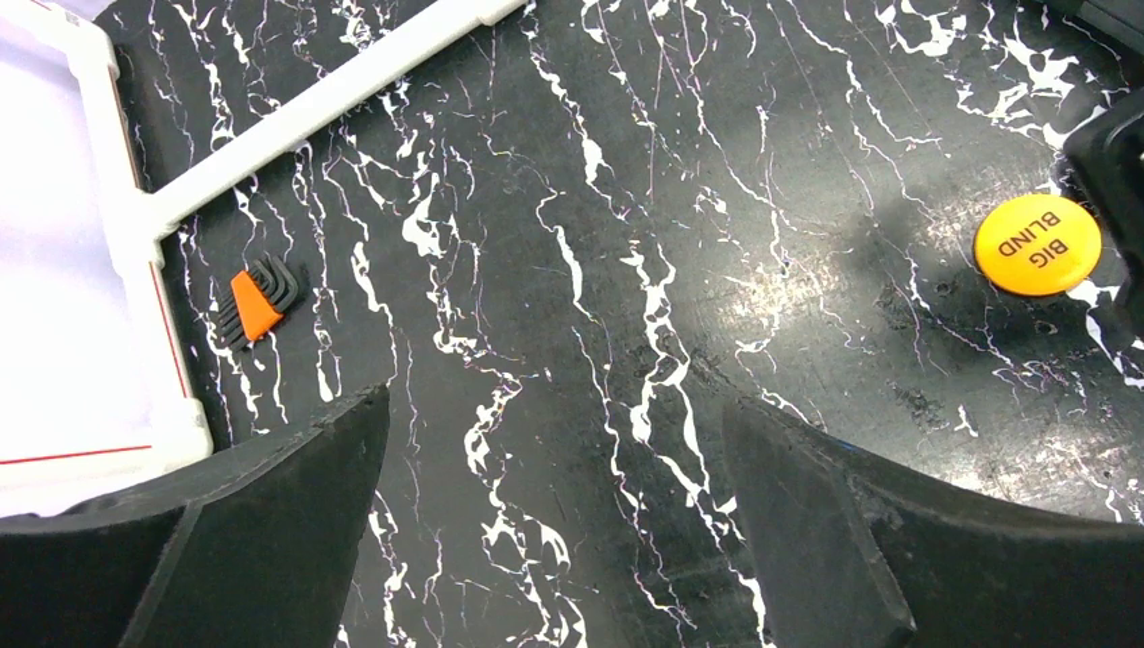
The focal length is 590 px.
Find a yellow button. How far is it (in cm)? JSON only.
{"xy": [1038, 235], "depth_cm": 27.4}
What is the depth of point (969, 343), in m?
0.28
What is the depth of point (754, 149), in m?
0.33
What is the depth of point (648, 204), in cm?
34.4
